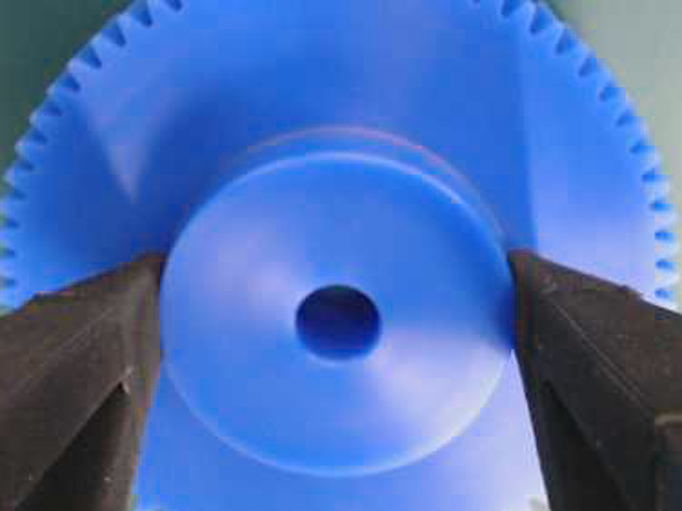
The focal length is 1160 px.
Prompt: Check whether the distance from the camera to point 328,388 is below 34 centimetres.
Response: Yes.

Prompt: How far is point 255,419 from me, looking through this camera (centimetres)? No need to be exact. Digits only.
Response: 16

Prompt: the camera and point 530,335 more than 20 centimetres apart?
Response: No.

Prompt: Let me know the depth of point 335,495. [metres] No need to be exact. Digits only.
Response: 0.18

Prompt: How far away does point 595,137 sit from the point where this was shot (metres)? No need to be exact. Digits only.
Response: 0.16

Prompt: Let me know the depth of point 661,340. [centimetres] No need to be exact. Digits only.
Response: 12

